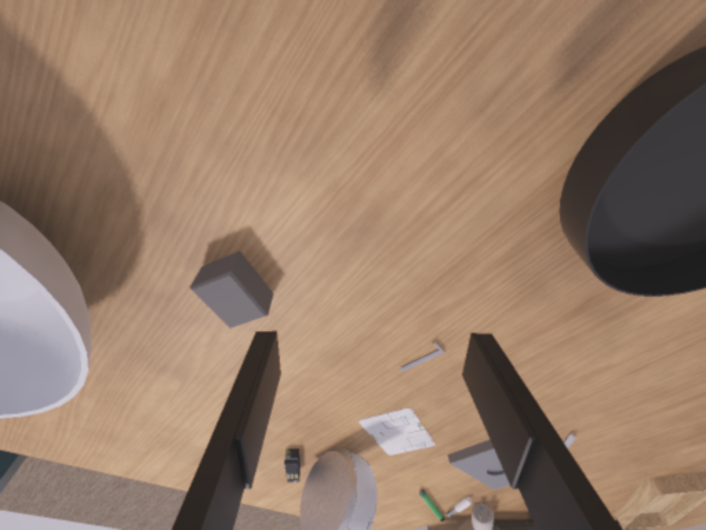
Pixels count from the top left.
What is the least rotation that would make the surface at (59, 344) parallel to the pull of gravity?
42 deg
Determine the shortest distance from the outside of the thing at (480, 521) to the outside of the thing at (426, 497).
39 mm
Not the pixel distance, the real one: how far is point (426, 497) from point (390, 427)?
187 mm
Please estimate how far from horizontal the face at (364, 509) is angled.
65 deg
